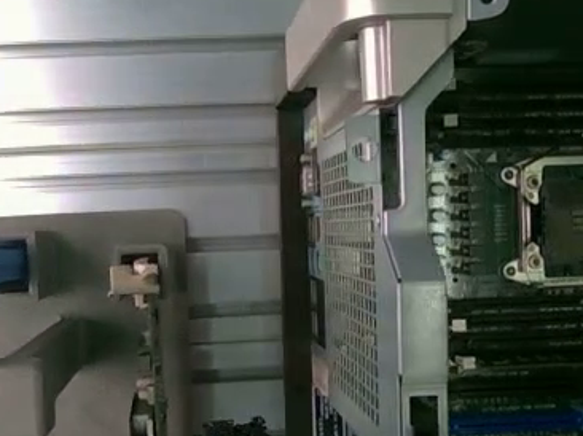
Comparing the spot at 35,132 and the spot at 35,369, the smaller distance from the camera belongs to the spot at 35,369.
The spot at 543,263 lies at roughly 0.384 m from the camera.
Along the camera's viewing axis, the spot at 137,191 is 0.369 m out.
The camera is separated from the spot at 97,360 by 0.357 m.
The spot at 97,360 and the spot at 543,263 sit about 0.267 m from each other.
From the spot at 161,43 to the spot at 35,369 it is 0.223 m.
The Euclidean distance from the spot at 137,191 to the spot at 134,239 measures 0.029 m.
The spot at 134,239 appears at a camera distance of 0.363 m.
